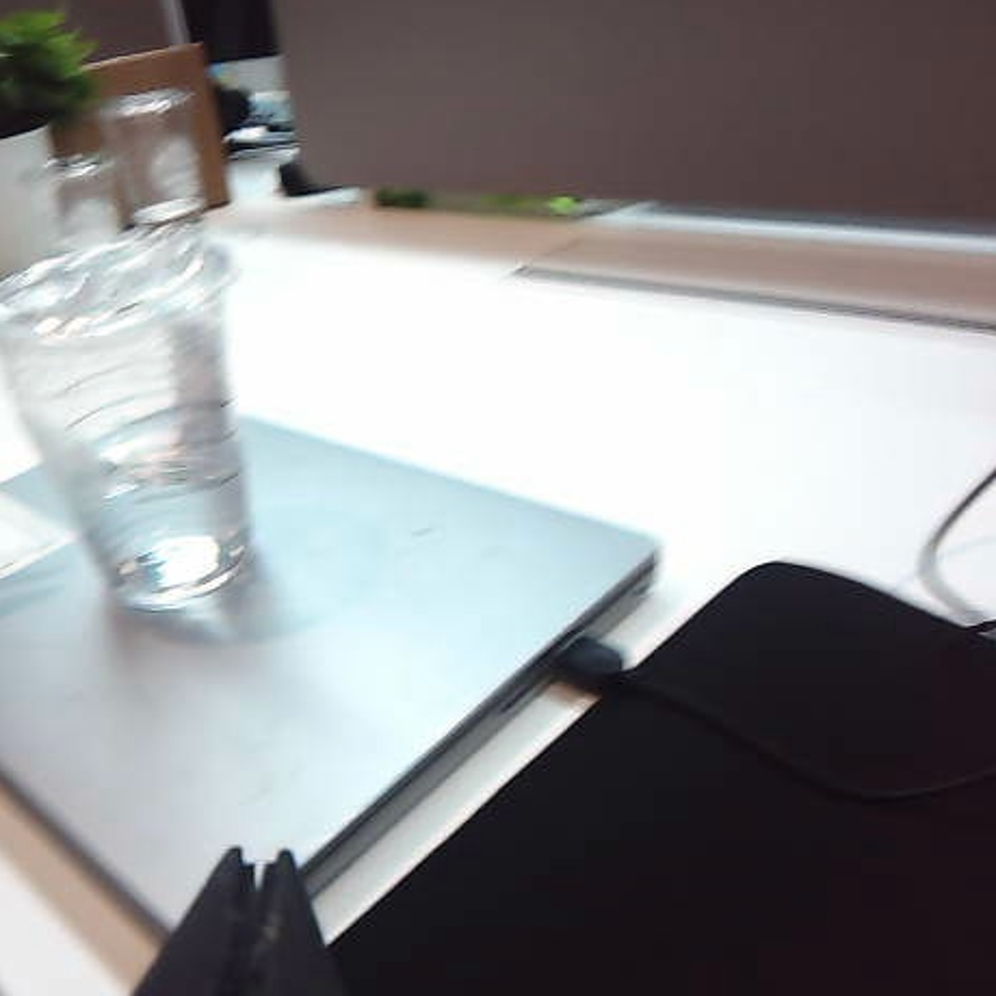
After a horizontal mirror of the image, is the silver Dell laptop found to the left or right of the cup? Left.
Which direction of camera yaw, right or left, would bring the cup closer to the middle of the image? Left.
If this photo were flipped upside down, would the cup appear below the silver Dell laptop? Yes.
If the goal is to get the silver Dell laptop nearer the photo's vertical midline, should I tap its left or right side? Left.
